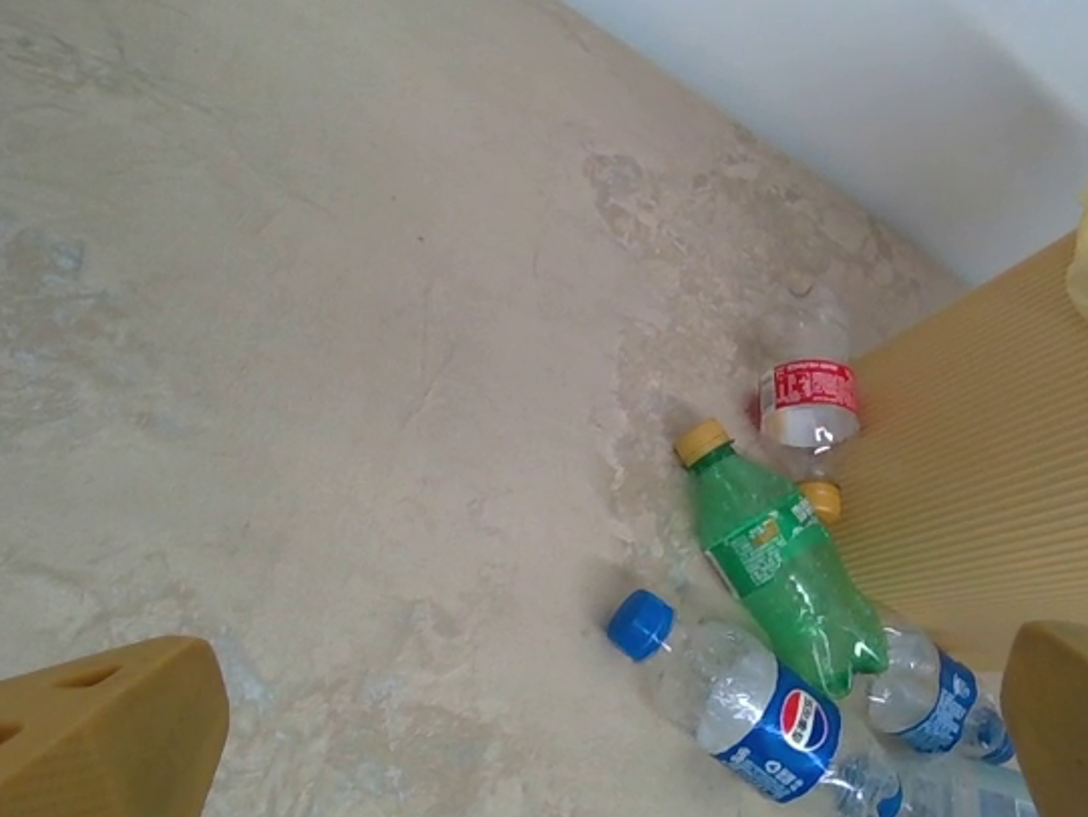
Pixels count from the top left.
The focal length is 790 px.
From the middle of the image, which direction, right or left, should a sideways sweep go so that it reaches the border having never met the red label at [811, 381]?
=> left
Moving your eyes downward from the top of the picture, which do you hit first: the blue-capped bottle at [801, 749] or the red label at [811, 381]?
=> the red label
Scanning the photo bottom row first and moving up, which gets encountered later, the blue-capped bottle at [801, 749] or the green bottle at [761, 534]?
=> the green bottle
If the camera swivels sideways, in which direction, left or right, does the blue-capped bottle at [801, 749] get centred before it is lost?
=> right
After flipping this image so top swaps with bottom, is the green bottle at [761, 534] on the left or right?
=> right
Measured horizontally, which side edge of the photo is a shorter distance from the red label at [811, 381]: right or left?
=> right
